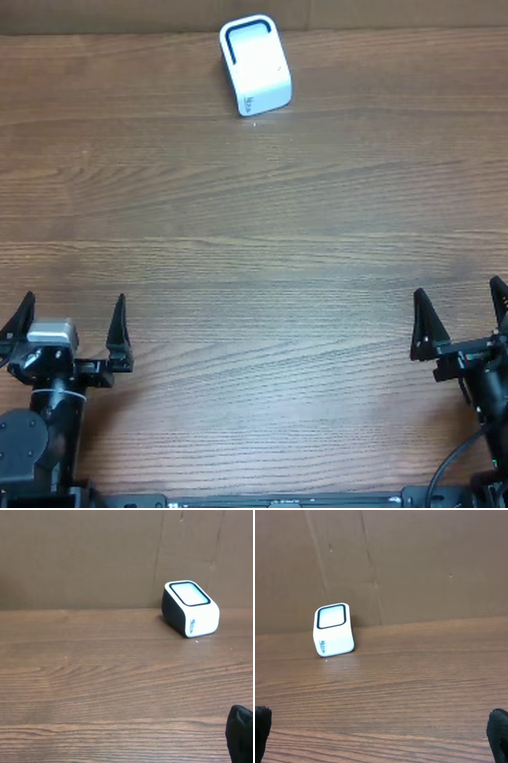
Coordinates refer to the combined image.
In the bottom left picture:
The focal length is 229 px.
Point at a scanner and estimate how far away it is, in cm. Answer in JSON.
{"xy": [190, 608], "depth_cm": 47.3}
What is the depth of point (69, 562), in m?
0.576
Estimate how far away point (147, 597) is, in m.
0.623
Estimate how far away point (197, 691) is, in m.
0.349
